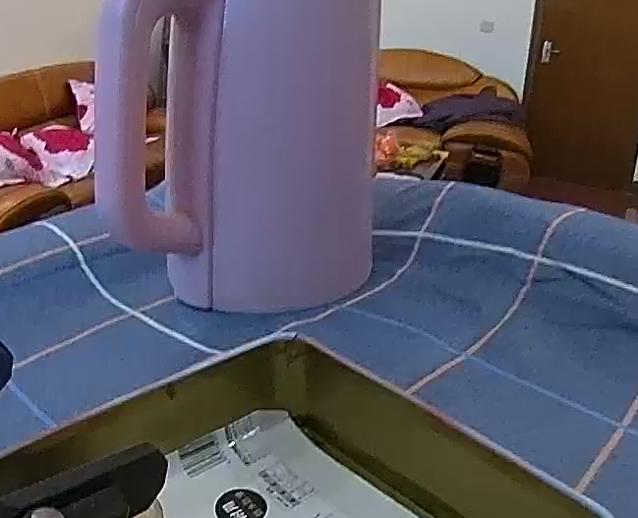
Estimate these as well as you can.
1. I need to know which of the point at (565, 374) and the point at (566, 506) is farther from the camera. Tell me briefly.
That's the point at (565, 374).
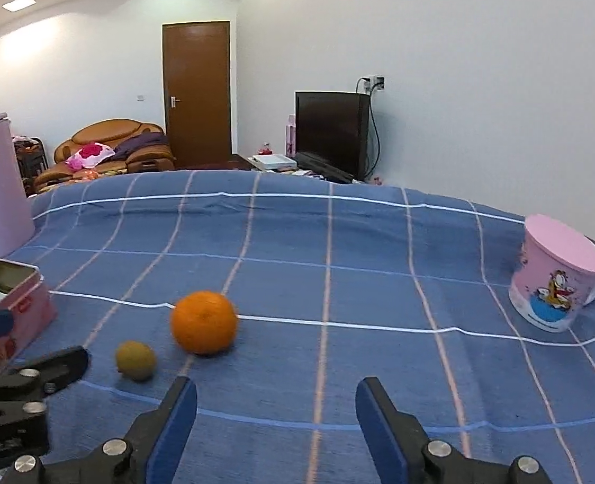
2. I need to know which of the point at (58, 181) and the point at (43, 210) is farther from the camera. Tell me briefly.
That's the point at (58, 181).
